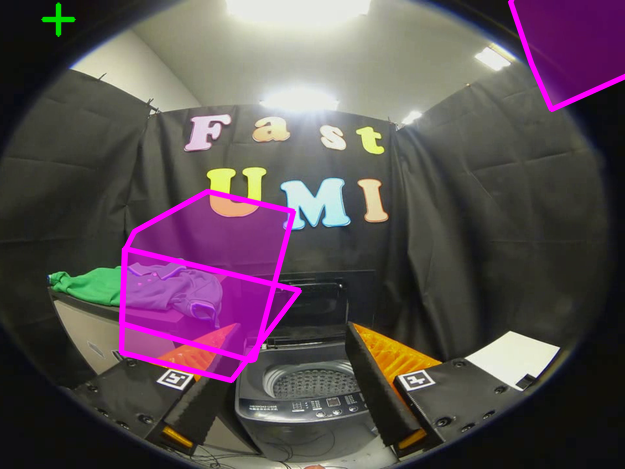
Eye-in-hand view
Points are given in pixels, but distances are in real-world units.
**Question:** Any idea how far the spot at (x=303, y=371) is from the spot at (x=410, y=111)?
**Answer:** 3380 millimeters

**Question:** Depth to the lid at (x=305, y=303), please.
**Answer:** 513 millimeters

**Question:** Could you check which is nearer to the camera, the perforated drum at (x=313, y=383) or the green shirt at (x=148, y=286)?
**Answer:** the green shirt

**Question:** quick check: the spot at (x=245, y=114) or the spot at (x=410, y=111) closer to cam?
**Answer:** the spot at (x=245, y=114)

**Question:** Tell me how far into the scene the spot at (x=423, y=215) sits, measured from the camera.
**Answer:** 1121 millimeters

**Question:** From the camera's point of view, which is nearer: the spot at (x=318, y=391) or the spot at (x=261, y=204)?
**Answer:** the spot at (x=318, y=391)

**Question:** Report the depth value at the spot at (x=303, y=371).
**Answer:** 499 millimeters

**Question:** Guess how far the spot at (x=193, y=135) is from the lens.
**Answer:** 1015 millimeters

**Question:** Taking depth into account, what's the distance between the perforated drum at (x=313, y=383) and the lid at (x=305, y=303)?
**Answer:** 300 millimeters

